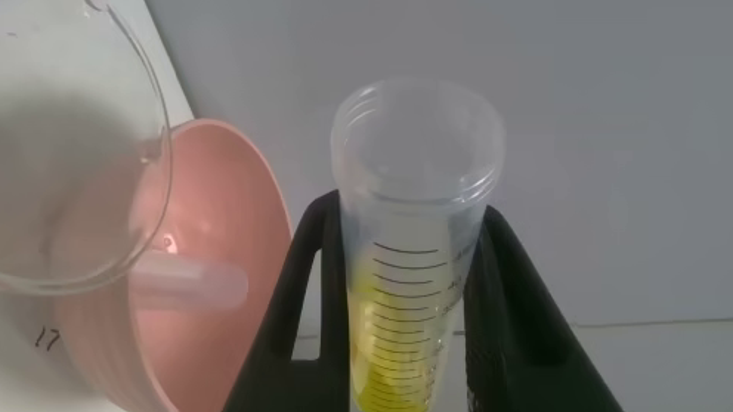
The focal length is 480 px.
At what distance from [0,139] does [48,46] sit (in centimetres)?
5.6

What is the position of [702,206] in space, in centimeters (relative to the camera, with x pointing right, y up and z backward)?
(23.2, 0.0, -33.1)

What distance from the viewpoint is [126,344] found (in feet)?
0.531

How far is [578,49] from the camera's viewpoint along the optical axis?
0.290 metres

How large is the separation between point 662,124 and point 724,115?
35 mm

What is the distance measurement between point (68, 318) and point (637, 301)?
0.387 m

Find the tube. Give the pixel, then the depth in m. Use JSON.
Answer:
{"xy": [413, 301], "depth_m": 0.113}

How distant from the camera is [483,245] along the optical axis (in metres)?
0.104

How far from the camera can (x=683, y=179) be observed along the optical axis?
323 mm

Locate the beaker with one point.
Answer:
(25, 154)

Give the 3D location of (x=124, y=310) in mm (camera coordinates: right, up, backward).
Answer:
(-82, -35, -159)

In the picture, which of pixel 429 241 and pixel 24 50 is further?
pixel 24 50

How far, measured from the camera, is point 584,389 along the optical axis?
0.072m

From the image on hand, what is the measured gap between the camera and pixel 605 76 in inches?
11.64

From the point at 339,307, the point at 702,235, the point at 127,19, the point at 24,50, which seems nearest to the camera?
the point at 339,307

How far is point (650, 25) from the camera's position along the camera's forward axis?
0.915 feet

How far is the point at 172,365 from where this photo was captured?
248mm

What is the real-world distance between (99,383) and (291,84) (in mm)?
212

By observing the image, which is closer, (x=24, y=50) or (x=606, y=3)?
(x=24, y=50)
